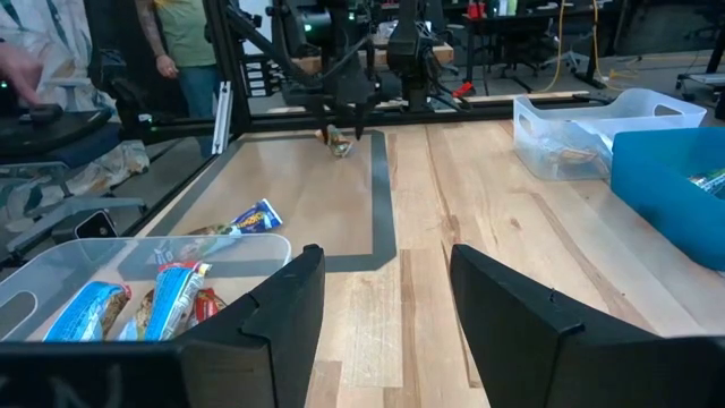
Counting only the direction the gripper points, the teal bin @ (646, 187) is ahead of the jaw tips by 26.5 cm.
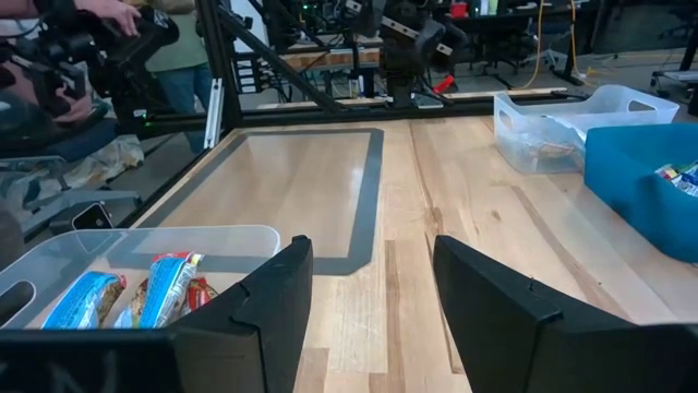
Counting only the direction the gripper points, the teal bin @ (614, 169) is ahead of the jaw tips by 27.8 cm.
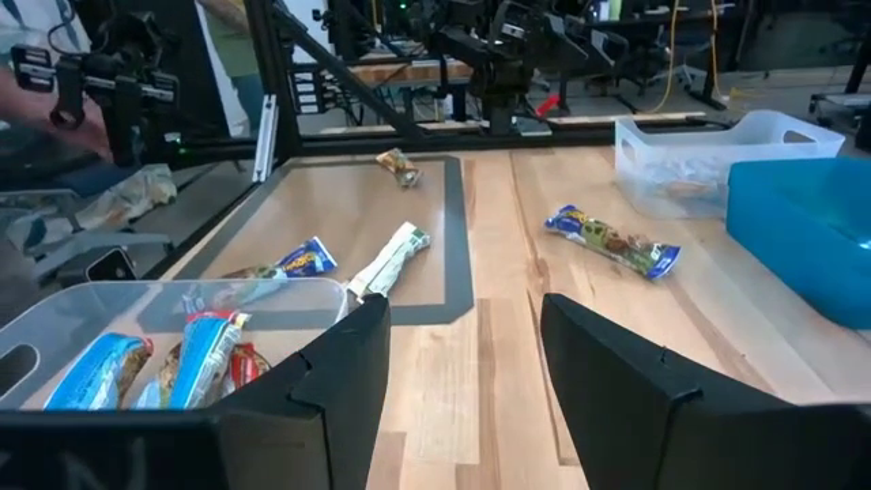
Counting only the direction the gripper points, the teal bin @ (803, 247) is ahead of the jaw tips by 22.6 cm.
